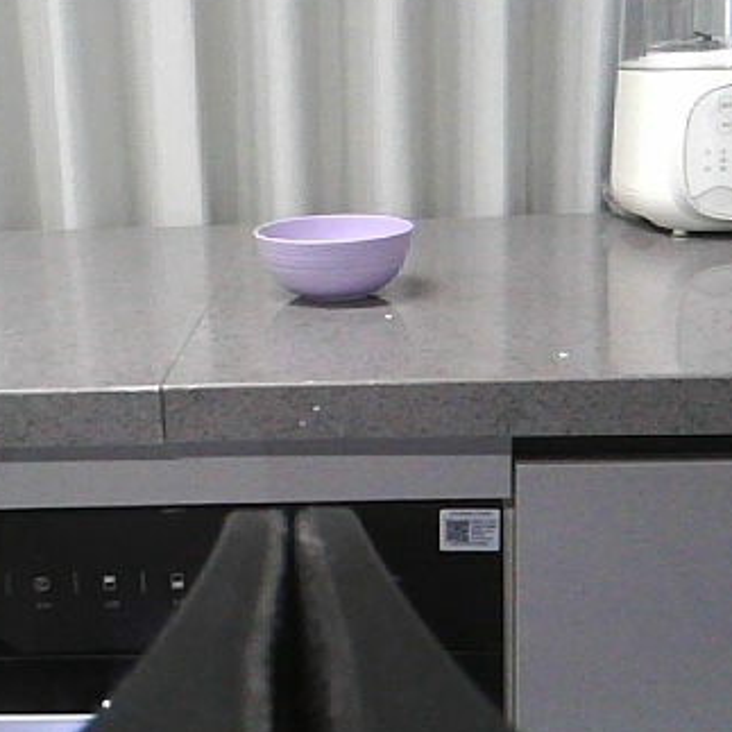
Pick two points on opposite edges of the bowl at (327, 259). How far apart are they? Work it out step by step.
Actual span ≈ 11.5 cm
Endpoints: (264, 259), (404, 259)
Span in pixels = 404 − 264 = 140 px
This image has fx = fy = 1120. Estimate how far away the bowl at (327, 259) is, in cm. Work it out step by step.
Depth = focal length × actual span / span in pixels = 1120 × 11.5 / 140 = 92.0 cm
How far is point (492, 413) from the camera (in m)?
0.729
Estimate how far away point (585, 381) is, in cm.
72.3
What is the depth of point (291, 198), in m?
1.374
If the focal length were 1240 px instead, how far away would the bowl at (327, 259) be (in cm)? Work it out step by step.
Depth = focal length × actual span / span in pixels = 1240 × 11.5 / 140 = 101.9 cm
